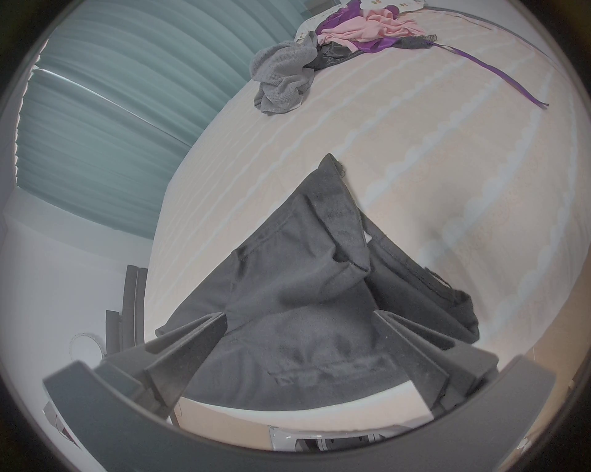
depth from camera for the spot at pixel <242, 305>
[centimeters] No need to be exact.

The distance from the camera to the spot at pixel <242, 305> is 18 centimeters.

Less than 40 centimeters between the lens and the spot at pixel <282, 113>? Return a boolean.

True

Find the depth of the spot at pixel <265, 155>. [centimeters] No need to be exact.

The camera is separated from the spot at pixel <265, 155> by 27 centimeters.

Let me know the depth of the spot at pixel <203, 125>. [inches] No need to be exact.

Along the camera's viewing axis, the spot at pixel <203, 125> is 45 inches out.

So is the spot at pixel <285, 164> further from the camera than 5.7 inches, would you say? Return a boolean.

True

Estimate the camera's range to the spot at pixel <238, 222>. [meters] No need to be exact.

In this image, the depth of the spot at pixel <238, 222> is roughly 0.25 meters.

